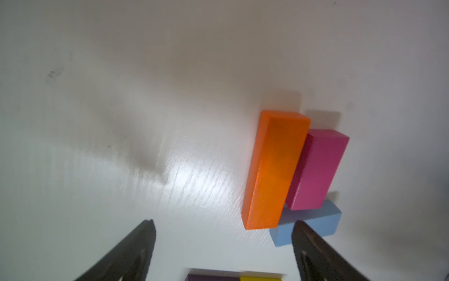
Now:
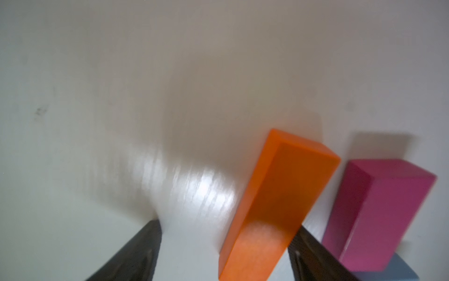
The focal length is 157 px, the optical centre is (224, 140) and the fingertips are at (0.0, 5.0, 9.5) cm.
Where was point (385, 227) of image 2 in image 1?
[321, 174]
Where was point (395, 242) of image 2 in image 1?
[327, 186]
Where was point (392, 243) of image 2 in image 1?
[326, 187]
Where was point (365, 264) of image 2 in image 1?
[309, 203]
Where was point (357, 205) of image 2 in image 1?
[304, 158]
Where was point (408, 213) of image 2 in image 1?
[334, 163]
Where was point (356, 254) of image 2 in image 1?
[304, 196]
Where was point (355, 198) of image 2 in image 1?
[303, 154]
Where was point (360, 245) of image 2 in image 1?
[306, 189]
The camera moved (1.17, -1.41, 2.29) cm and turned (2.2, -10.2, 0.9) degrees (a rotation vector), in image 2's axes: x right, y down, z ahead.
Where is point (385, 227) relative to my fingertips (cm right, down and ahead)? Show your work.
Match in image 1: (321, 174)
Lens distortion: small
Corrected for the turn = (321, 174) rotated by (-2.2, 10.2, -0.9) degrees = (367, 184)
Shift in y = 184 - 227 = -43 px
Pixels from centre = 184 - 140 = 44 px
Depth = (focal length × move down - pixels from centre × move ahead) / shift = (157 × (-1.41) - 44 × 2.29) / (-43) = (-221.37 - 100.76) / (-43) = -322.13 / (-43) = 7.5 cm
Right of the camera ≈ 7.8 cm
Down from the camera ≈ 3.9 cm
From the fingertips = (right, down, depth) - fingertips = (7.8, 3.9, 7.5) - (0.0, 5.0, 9.5) = (7.8, -1.1, -2.0) cm
If I closed now, would that point be between the fingertips? no
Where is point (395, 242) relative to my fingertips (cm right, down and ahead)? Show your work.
Match in image 1: (327, 186)
Lens distortion: small
Corrected for the turn = (327, 186) rotated by (-2.2, 10.2, -0.9) degrees = (376, 198)
Shift in y = 198 - 242 = -44 px
Pixels from centre = 198 - 140 = 58 px
Depth = (focal length × move down - pixels from centre × move ahead) / shift = (157 × (-1.41) - 58 × 2.29) / (-44) = (-221.37 - 132.82) / (-44) = -354.19 / (-44) = 8.0 cm
Right of the camera ≈ 8.7 cm
Down from the camera ≈ 4.9 cm
From the fingertips = (right, down, depth) - fingertips = (8.7, 4.9, 8.0) - (0.0, 5.0, 9.5) = (8.7, -0.1, -1.5) cm
If I closed now, would that point be between the fingertips? no
